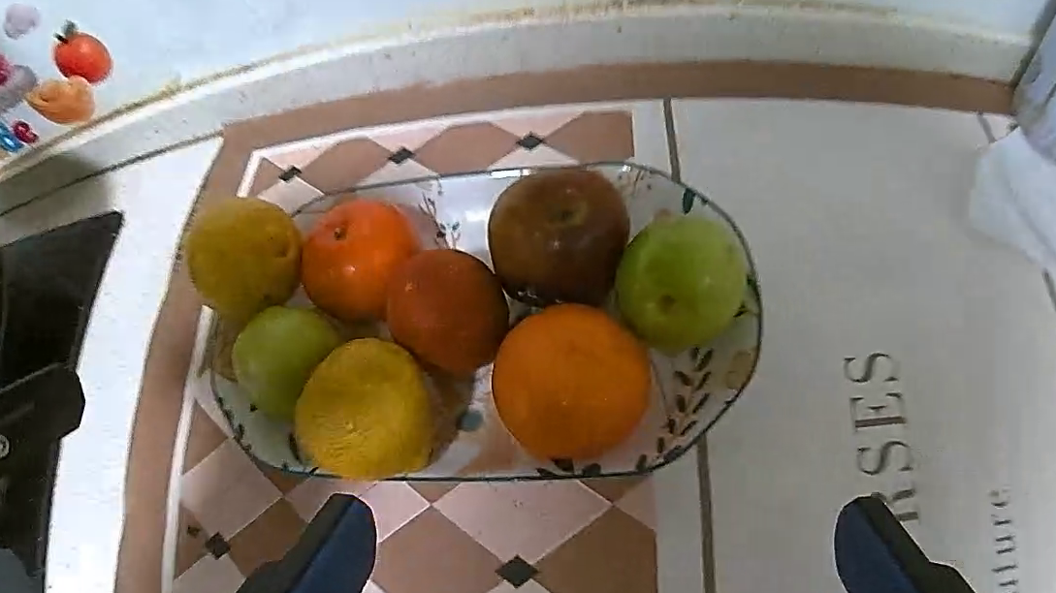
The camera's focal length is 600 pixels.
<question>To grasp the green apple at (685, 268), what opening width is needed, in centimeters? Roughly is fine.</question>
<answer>5 cm</answer>
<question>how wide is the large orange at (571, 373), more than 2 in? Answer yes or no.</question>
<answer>yes</answer>
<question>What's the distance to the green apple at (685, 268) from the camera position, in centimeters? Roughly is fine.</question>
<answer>23 cm</answer>
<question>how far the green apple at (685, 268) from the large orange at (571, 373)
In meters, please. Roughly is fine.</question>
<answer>0.06 m</answer>
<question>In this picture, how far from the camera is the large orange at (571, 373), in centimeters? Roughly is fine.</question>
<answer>22 cm</answer>
